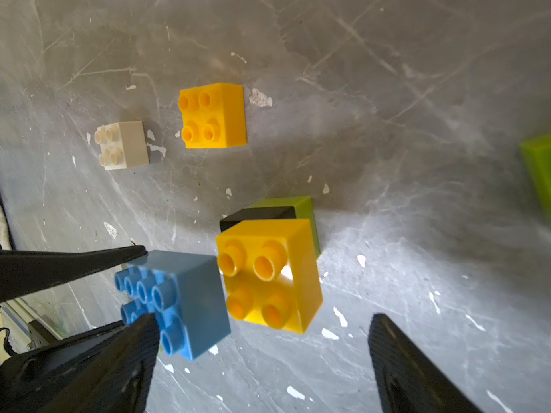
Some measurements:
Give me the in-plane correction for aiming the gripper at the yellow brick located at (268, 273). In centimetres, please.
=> right by 0.3 cm, up by 2.0 cm
